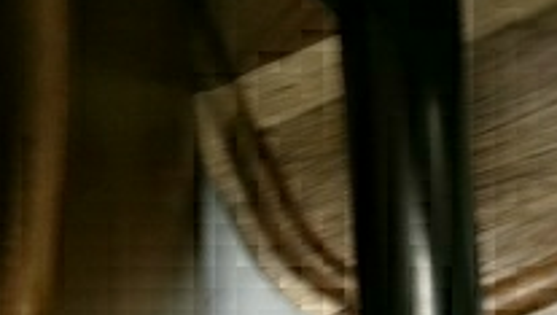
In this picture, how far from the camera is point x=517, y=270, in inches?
7.8 inches from the camera.
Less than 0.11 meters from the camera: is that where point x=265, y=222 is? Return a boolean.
false
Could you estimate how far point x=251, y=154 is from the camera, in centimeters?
Somewhere near 20.6 centimeters.
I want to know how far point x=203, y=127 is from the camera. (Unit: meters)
Looks like 0.208 meters.
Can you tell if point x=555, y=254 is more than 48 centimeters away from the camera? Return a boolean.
false
